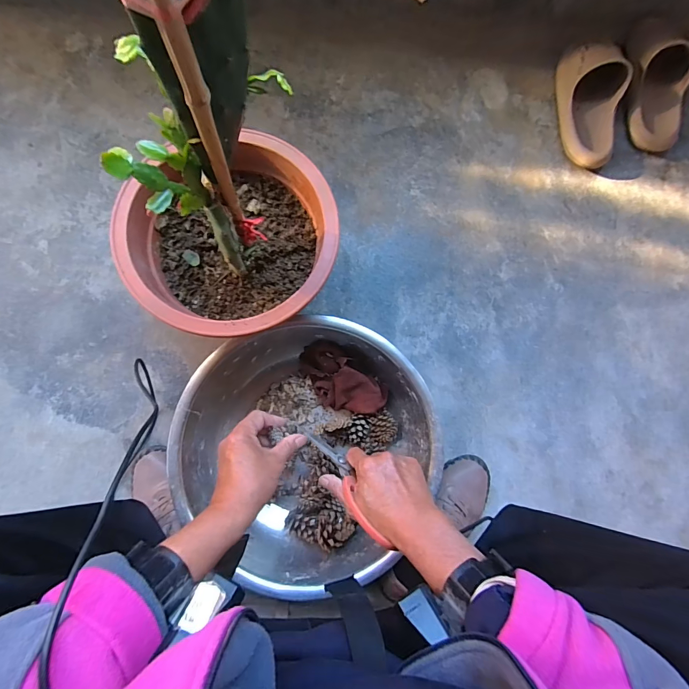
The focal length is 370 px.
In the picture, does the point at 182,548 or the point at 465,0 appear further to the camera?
the point at 465,0

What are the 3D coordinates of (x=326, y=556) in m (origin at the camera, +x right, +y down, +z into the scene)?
(-0.027, 0.311, 0.543)

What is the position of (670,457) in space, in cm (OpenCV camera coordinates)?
(56.3, 19.5, 63.9)

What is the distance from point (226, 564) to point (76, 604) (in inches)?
6.53

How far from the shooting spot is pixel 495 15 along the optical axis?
733 millimetres

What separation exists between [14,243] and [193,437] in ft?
1.56

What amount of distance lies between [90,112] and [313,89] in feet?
1.38

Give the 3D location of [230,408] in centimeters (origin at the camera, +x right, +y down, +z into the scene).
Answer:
(-18.2, 10.3, 59.4)

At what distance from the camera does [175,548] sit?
1.048 feet

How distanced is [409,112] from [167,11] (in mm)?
634

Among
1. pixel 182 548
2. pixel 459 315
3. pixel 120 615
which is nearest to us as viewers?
pixel 120 615

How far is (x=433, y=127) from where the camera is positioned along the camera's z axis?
0.72 m

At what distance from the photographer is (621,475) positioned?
63.7 centimetres

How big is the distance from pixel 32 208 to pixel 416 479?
0.78 m

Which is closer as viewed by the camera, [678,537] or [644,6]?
[678,537]

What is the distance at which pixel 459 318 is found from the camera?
0.67 metres

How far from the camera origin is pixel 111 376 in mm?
614

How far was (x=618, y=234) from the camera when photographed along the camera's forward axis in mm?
692

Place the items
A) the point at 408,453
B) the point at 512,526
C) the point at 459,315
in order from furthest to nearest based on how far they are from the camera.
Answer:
the point at 459,315, the point at 408,453, the point at 512,526

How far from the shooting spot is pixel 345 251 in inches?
26.76

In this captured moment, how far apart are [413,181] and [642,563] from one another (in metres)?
0.64

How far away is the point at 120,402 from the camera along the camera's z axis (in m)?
0.61
